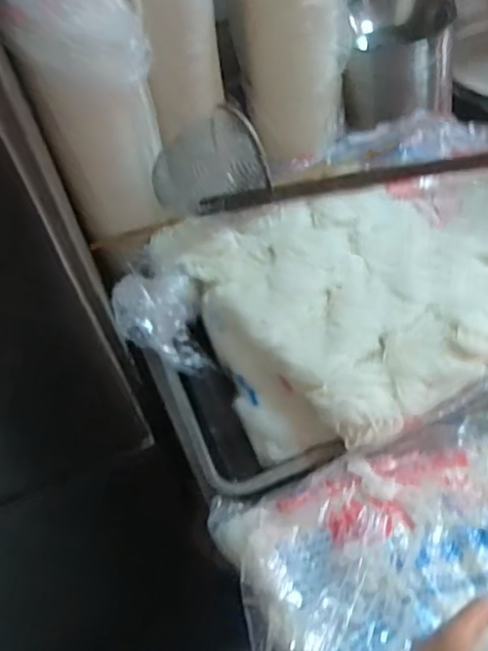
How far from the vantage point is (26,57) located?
0.707 m

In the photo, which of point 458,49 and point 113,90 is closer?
point 113,90

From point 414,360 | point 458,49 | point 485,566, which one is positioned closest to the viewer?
point 485,566

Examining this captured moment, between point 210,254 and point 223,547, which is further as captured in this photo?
point 210,254

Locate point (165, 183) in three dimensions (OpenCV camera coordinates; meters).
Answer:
(-0.101, -0.185, 0.855)

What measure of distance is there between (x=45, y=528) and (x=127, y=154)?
579 millimetres

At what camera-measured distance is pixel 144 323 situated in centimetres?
75.3

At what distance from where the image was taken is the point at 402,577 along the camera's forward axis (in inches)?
23.09

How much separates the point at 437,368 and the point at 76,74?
0.504m

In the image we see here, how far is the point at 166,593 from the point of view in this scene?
1.222 m

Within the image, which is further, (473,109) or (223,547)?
(473,109)

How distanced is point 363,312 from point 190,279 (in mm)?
234

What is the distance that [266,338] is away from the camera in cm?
71.6

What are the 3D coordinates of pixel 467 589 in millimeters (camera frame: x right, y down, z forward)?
(205, 241, 575)

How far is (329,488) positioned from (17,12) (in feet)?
1.886

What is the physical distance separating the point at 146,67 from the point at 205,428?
0.433m

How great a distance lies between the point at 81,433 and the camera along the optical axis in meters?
1.004

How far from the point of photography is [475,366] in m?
0.659

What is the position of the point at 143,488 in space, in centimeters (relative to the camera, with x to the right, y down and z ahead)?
(-17.3, 28.5, 114.2)

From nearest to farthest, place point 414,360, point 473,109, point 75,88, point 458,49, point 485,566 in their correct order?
point 485,566
point 414,360
point 75,88
point 473,109
point 458,49

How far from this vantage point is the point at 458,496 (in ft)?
2.084

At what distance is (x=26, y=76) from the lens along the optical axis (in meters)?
0.734

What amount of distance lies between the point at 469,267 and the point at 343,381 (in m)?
0.227
